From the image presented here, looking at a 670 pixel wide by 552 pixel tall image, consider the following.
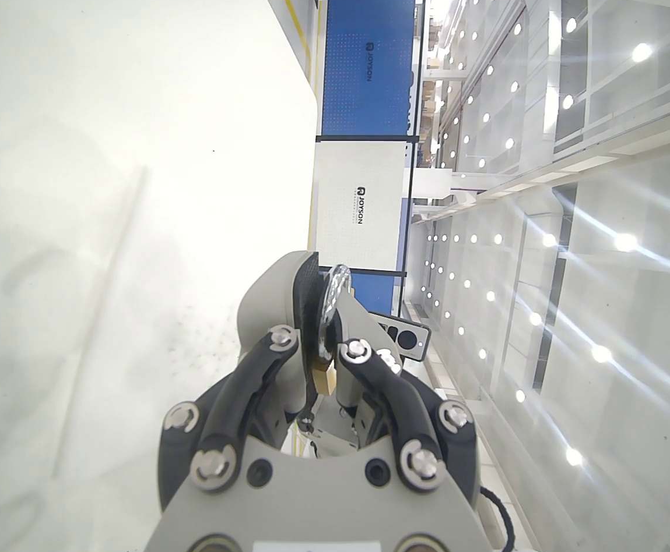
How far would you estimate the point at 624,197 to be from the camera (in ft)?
13.857

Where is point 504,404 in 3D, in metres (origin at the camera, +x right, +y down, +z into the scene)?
(3.782, 2.886, 6.133)

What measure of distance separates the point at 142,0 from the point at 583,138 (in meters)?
6.554

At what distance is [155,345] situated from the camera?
204 mm

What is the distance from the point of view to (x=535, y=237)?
18.926 ft

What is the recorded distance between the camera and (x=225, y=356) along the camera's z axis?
318mm

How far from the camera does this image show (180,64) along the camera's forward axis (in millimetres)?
194

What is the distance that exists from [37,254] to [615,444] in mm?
6342

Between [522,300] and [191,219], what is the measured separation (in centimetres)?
705.3

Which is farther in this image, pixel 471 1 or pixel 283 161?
pixel 471 1

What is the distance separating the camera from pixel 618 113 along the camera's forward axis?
386.6 cm

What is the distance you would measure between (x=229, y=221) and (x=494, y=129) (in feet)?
27.081

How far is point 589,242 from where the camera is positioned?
4759mm

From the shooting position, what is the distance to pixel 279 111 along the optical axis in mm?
390

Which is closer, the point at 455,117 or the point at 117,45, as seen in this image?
the point at 117,45

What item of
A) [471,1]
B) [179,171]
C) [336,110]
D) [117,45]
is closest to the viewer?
[117,45]

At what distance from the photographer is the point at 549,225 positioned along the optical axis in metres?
5.525

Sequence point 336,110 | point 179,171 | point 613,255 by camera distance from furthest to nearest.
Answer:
point 613,255 → point 336,110 → point 179,171

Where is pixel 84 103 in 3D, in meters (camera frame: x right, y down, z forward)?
(-0.129, -0.089, 0.131)

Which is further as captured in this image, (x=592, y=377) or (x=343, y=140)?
(x=592, y=377)

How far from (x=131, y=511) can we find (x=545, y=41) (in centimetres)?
786.6

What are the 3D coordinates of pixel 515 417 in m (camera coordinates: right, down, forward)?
(3.868, 3.032, 5.853)

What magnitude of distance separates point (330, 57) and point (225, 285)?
3.190 metres
